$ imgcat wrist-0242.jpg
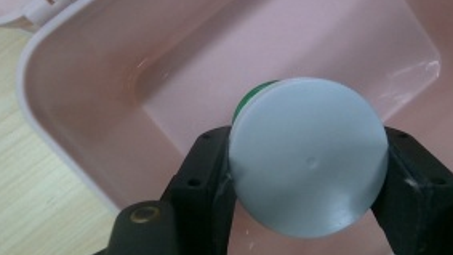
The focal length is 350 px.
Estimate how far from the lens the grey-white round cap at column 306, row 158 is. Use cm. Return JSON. {"answer_cm": 8.4}
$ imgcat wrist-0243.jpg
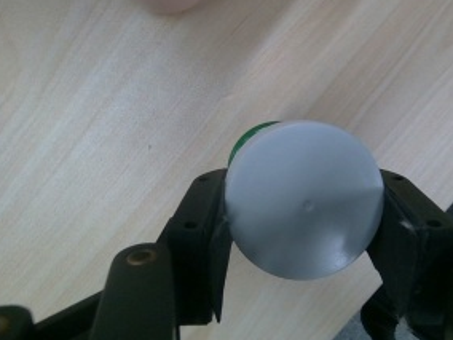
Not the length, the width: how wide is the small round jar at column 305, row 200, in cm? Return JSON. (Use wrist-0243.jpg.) {"answer_cm": 3.7}
